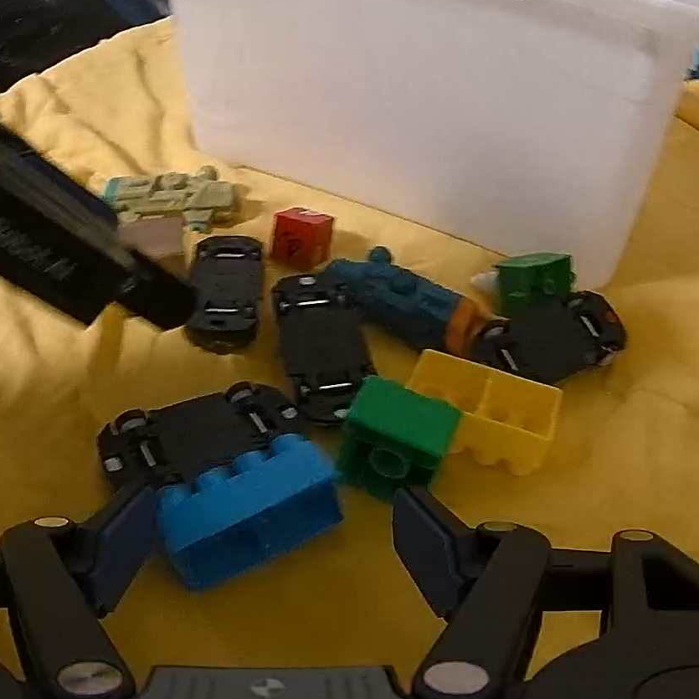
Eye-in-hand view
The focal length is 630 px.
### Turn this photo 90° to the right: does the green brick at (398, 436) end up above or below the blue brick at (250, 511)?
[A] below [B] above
A

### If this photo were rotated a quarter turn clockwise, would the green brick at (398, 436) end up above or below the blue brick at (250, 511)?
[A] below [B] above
A

